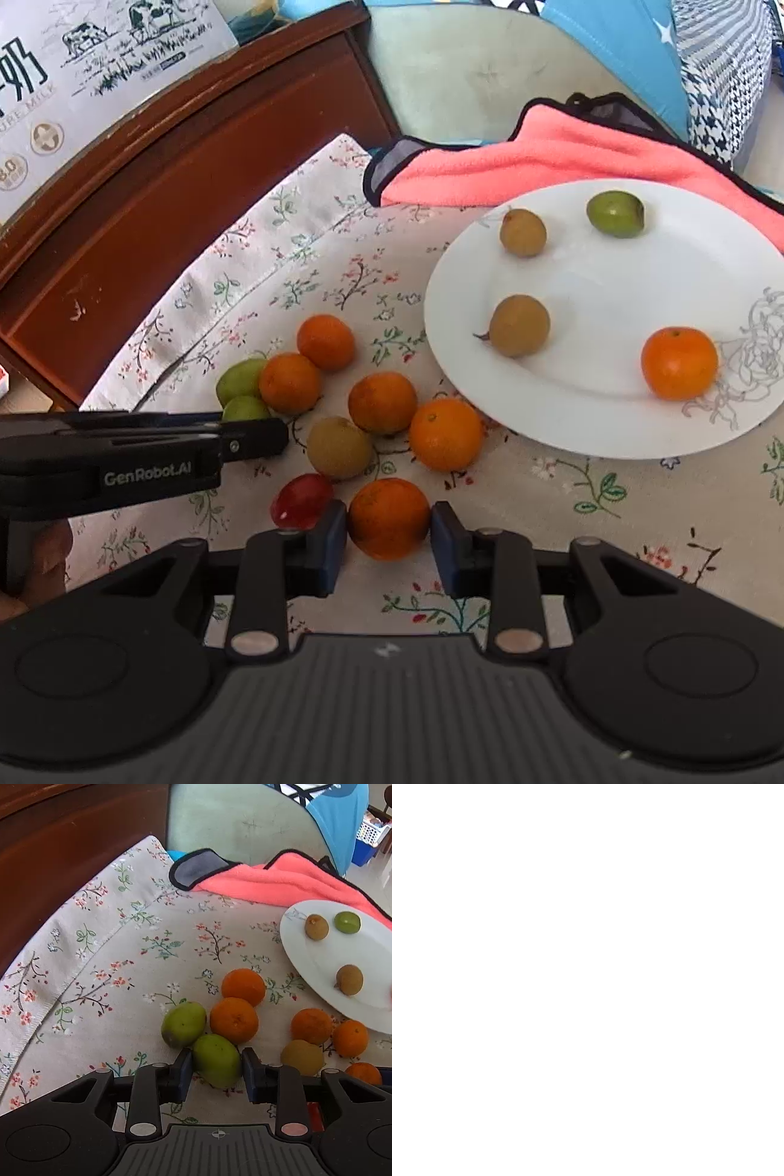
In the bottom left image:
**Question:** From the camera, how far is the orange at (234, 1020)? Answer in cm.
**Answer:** That's 17.1 centimeters.

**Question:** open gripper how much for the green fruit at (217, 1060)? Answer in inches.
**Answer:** Probably around 1.4 inches.

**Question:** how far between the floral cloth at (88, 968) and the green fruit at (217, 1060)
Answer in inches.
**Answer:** Roughly 5.9 inches in a straight line.

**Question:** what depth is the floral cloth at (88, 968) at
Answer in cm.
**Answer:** 21.3 centimeters from the camera.

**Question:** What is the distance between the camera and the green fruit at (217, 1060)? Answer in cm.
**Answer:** 14.4 centimeters.

